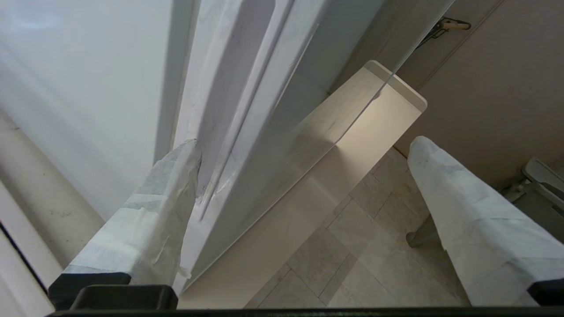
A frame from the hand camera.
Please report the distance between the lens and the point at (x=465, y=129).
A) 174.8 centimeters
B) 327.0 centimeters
A
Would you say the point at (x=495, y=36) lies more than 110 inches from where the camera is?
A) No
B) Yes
A
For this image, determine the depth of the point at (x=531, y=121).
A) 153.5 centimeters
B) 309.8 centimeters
A
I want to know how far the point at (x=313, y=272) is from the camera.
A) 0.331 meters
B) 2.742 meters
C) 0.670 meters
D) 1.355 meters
D
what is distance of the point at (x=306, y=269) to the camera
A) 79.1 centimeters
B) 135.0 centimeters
B
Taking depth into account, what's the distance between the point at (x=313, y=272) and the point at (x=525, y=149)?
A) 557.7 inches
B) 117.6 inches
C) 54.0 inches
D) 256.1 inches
C
